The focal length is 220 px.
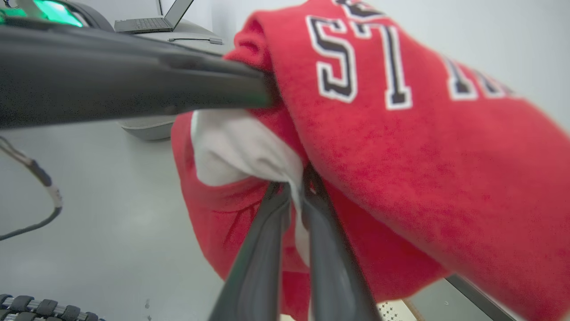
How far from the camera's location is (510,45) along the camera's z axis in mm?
358

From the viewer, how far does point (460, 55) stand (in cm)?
42.4

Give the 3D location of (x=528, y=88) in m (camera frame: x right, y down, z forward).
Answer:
(0.411, -0.117, 0.353)

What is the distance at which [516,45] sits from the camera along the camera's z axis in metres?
0.351

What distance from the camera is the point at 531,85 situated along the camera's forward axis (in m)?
0.349

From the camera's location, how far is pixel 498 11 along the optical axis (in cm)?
35.7

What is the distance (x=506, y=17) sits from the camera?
0.351 metres

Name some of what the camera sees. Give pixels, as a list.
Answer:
- round table [196, 44]

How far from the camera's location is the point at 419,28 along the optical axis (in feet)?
1.545

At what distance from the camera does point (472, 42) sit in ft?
1.319

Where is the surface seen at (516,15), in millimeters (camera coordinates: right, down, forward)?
(382, -235, 339)
